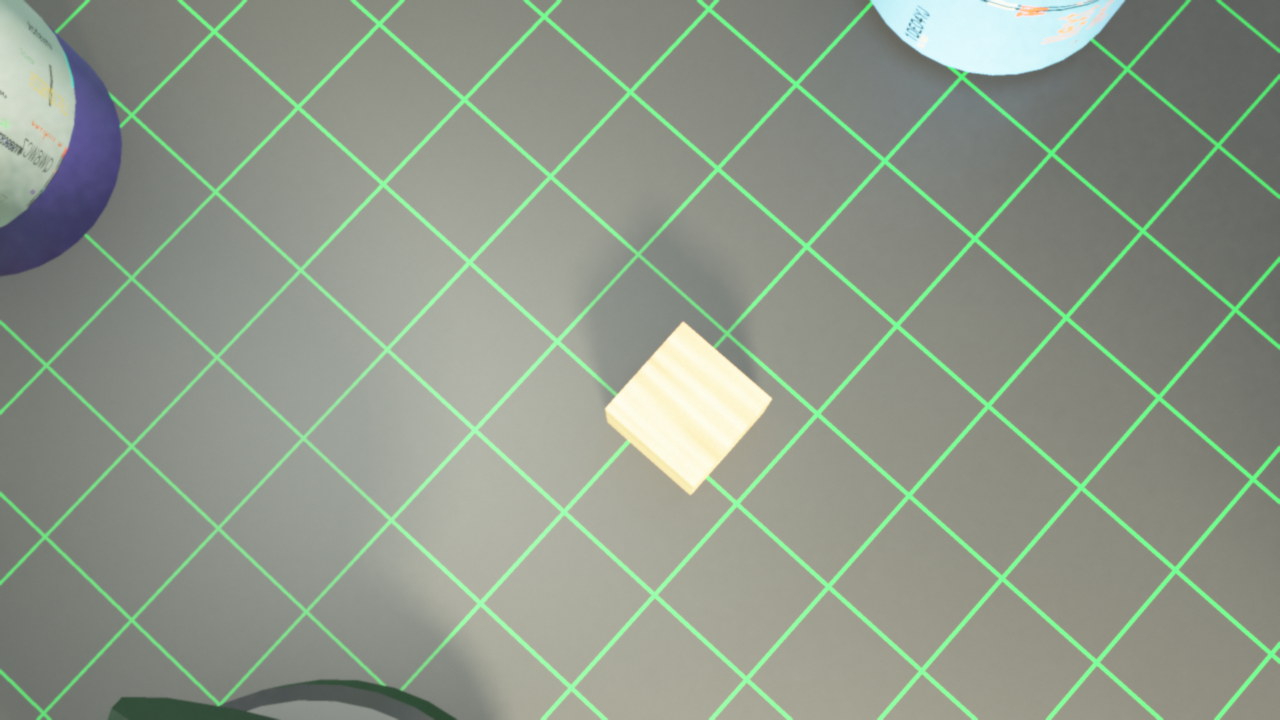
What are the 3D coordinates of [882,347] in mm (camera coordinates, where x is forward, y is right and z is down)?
(467, 71, -4)

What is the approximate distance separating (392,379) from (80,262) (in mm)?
99

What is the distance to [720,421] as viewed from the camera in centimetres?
43.2

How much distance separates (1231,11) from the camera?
1.584 ft

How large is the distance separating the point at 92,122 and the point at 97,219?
0.112 ft

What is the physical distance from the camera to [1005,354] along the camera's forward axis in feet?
1.532

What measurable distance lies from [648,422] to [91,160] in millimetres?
175

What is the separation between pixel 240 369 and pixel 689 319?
0.131 m

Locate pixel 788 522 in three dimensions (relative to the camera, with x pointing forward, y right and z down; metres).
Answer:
(0.460, 0.043, 0.047)

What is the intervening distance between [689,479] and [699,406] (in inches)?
0.78

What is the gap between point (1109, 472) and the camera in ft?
1.515

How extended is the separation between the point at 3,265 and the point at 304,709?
15.7cm

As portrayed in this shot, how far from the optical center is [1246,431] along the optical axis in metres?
0.464

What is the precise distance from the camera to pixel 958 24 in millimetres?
444

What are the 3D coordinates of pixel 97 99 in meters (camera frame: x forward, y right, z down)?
(0.459, -0.155, -0.074)

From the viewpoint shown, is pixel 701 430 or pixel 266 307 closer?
pixel 701 430

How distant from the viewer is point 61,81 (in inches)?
16.84

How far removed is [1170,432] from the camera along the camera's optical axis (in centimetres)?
46.4

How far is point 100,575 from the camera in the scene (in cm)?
45.8

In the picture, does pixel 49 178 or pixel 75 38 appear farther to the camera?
pixel 75 38

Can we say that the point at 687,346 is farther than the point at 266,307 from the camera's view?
No
